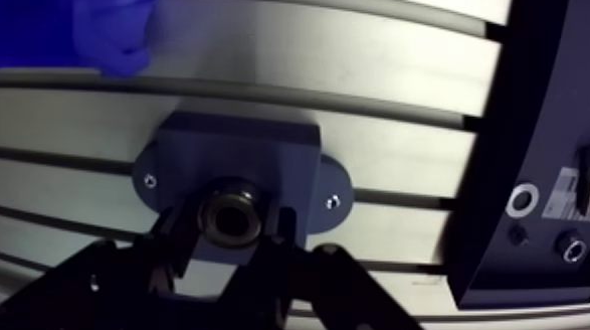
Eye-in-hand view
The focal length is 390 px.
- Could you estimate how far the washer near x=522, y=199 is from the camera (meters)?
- 0.197 meters
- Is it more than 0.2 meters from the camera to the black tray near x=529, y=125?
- nope
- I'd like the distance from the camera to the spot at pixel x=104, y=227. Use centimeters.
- 23.2 centimeters
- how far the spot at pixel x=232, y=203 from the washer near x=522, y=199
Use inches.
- 6.4 inches
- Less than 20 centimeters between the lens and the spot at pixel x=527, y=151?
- yep
